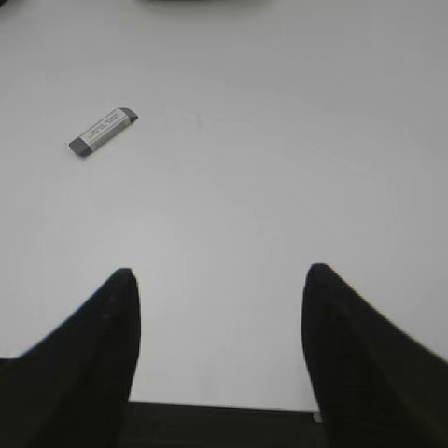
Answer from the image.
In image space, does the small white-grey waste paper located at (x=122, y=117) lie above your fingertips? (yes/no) Yes
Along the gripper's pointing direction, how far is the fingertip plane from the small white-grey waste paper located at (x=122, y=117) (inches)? 11.9 inches
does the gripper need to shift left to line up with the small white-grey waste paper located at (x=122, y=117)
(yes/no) Yes
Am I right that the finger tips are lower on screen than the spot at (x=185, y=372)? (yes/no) No
